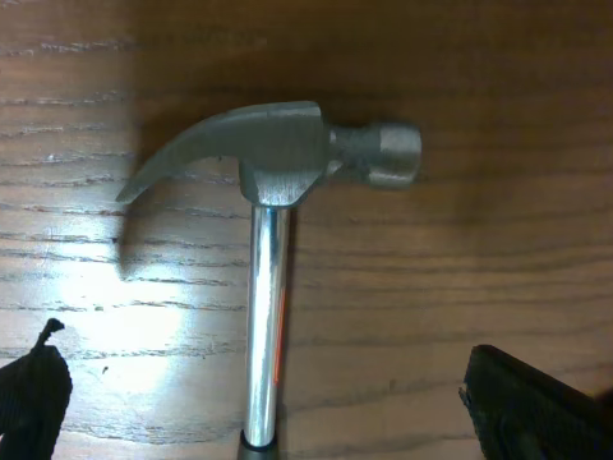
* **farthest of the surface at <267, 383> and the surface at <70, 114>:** the surface at <267, 383>
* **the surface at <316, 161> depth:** 91 mm
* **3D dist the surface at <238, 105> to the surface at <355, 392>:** 98 mm
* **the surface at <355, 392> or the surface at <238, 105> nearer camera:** the surface at <238, 105>
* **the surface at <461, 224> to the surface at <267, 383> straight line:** 73 mm
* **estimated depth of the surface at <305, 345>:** 129 mm
